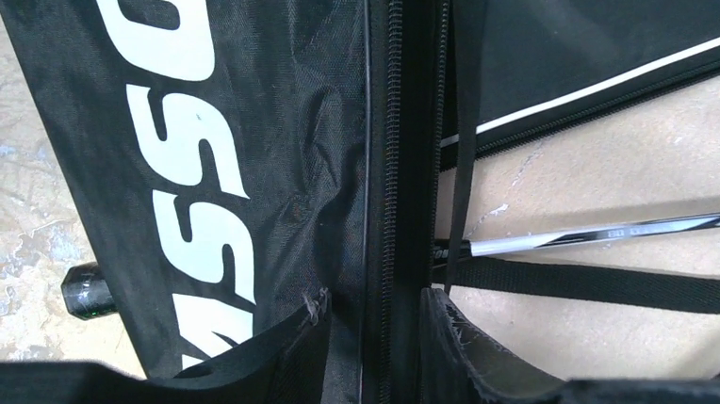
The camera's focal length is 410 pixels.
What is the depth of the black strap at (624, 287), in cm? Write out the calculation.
Real size ≈ 1.8 cm
Edges: (623, 304), (627, 269)
Size in pixels = √((627 - 623)² + (304 - 269)²) = 35 px
Depth = focal length × real size / size in pixels = 410 × 1.8 / 35 = 21.1 cm
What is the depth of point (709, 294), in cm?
19.8
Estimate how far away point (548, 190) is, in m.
0.194
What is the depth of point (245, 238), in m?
0.156
